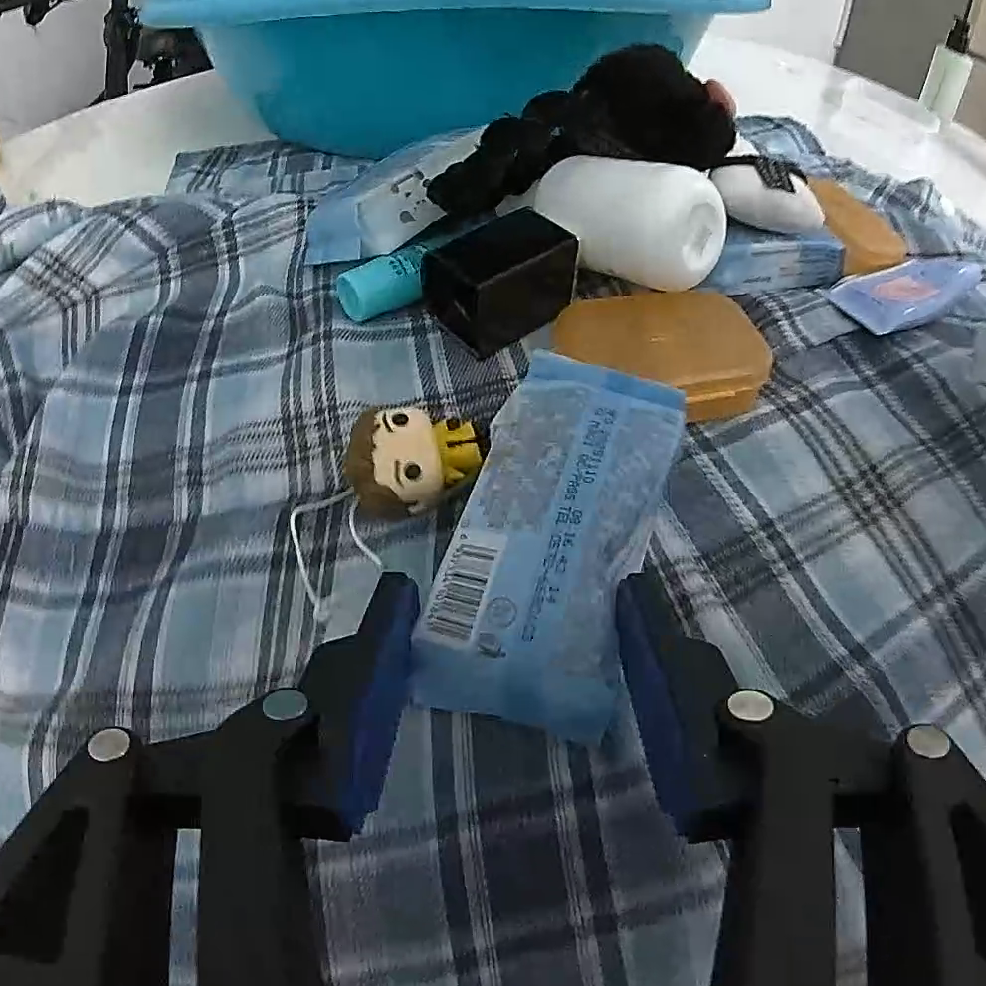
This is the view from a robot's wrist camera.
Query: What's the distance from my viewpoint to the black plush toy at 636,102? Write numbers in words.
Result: eighteen centimetres
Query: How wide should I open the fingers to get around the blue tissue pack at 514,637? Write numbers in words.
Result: four centimetres
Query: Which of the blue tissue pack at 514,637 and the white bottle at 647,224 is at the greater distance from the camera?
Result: the white bottle
